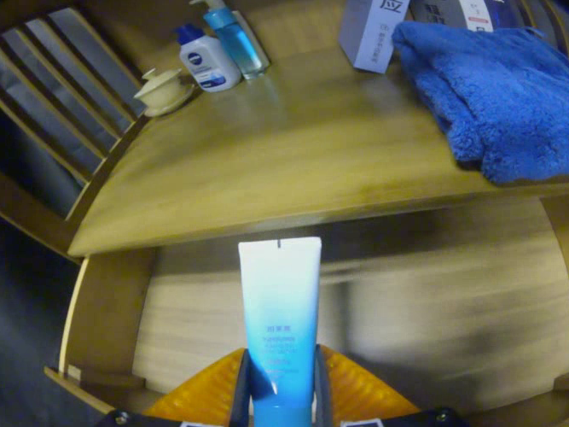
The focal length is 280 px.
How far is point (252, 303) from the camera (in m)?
0.126
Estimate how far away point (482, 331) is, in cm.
19.0
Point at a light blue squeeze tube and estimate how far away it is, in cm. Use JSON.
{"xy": [280, 261], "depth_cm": 12.4}
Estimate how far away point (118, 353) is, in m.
0.269
